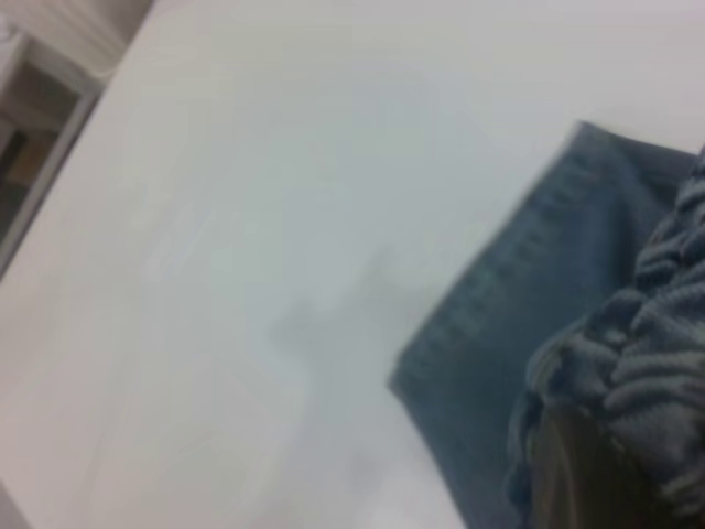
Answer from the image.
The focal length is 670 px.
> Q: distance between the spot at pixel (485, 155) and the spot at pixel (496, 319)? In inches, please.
Approximately 4.1 inches.
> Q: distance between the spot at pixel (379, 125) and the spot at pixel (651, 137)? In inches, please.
Approximately 7.2 inches.
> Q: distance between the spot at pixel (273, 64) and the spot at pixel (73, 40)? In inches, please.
Approximately 13.2 inches.
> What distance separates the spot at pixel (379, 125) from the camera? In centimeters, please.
It's roughly 46.3 centimeters from the lens.
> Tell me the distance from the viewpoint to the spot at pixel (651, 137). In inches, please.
Close to 13.4 inches.
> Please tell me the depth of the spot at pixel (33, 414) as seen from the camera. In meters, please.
Its depth is about 0.591 meters.
